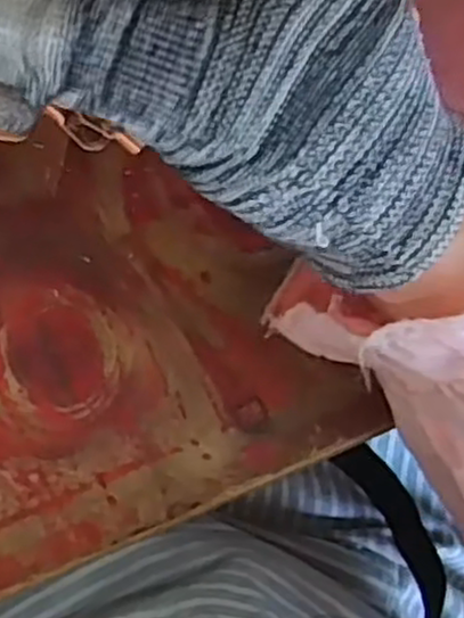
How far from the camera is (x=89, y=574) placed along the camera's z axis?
38.2 cm

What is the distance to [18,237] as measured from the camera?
0.268 metres

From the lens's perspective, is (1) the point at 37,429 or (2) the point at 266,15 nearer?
(2) the point at 266,15

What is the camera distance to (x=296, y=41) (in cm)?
15.0

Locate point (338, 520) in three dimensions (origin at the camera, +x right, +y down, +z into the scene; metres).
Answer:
(0.057, 0.115, 0.450)

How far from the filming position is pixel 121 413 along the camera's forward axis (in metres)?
0.273

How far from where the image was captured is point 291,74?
0.498 feet

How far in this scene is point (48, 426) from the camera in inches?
10.63

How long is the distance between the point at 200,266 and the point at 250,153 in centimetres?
12.4

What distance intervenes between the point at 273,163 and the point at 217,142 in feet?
0.038

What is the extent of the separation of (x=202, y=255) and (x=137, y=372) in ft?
0.147

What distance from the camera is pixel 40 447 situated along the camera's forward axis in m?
0.270

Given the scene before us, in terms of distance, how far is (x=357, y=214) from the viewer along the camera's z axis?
0.169 m

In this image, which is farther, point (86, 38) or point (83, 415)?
point (83, 415)

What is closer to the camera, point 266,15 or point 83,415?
point 266,15

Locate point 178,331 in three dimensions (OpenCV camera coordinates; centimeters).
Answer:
(-1.8, 0.8, 27.7)

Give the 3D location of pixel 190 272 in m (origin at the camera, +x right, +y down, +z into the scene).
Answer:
(-0.014, -0.012, 0.279)

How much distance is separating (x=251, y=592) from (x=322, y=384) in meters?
0.119

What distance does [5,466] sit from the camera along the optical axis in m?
0.268

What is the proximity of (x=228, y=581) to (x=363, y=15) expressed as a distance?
262 mm
